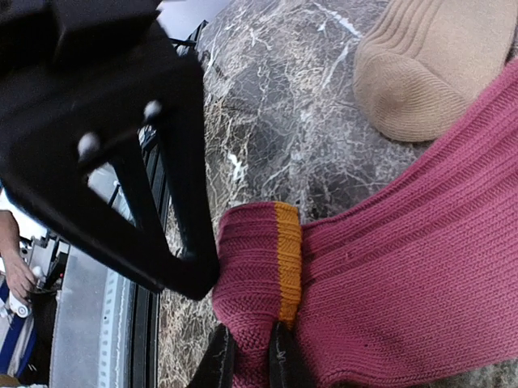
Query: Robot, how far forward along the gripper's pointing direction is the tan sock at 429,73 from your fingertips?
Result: 1.1 inches
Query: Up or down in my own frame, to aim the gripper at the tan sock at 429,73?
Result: up
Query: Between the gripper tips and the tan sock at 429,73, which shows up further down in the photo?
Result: the gripper tips
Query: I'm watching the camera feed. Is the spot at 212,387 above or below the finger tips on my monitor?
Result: below
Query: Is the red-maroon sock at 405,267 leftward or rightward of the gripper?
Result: right
